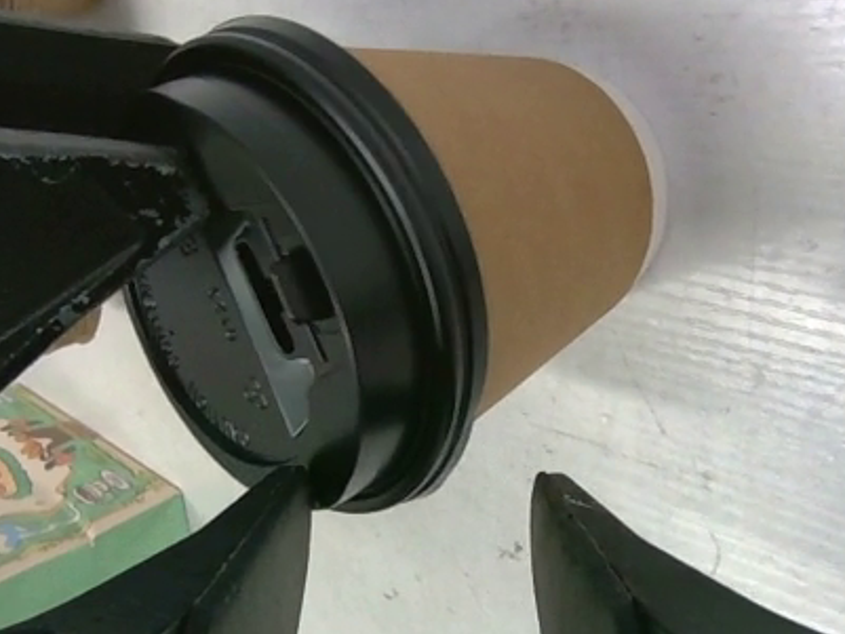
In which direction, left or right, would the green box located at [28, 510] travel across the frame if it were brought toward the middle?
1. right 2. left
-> 1
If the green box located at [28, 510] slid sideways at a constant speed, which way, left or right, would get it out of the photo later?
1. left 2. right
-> 2
